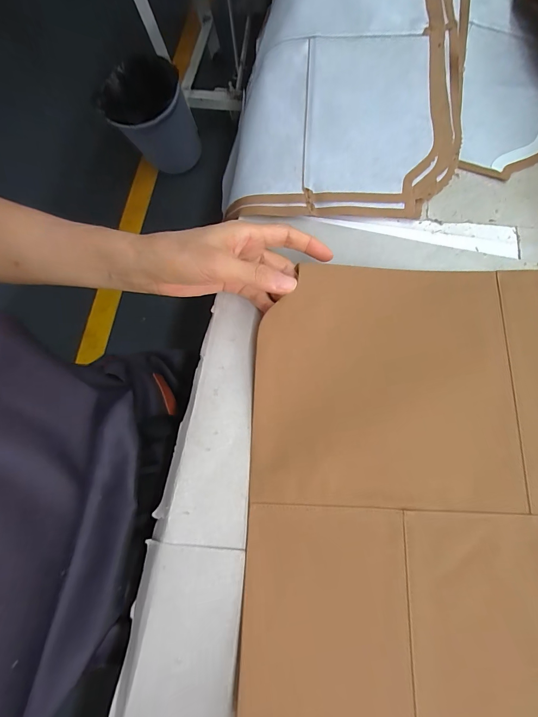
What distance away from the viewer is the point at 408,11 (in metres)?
0.326

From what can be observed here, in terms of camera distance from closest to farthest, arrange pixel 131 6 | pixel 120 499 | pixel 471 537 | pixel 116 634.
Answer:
pixel 471 537 < pixel 120 499 < pixel 116 634 < pixel 131 6

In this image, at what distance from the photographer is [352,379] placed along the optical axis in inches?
11.20

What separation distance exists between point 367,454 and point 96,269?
26.7cm

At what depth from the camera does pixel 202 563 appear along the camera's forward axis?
27.1cm

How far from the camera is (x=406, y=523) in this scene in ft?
0.843

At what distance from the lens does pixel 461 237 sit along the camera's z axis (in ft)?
0.967

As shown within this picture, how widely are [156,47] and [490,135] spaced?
1.211 meters

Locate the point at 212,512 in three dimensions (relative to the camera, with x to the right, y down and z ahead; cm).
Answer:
(-4.2, 12.0, 27.6)

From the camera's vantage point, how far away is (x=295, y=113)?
0.313m

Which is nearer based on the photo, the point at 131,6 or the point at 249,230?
the point at 249,230

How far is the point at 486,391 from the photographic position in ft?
0.881

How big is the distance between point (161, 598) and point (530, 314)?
0.383m

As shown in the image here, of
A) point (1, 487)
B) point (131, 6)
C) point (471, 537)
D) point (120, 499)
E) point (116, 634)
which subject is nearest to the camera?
point (1, 487)

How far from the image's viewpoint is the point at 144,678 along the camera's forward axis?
0.263 metres

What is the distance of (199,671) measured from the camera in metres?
0.259

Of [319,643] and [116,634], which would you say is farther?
[116,634]

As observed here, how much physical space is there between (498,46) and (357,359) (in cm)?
41.6

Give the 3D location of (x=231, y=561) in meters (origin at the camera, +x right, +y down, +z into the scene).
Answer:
(-0.027, 0.154, 0.268)

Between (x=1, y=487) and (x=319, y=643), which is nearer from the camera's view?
(x=1, y=487)

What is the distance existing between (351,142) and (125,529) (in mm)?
434

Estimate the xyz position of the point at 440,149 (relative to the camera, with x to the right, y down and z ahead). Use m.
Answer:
(0.176, -0.214, 0.303)

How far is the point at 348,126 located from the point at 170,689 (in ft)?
1.642
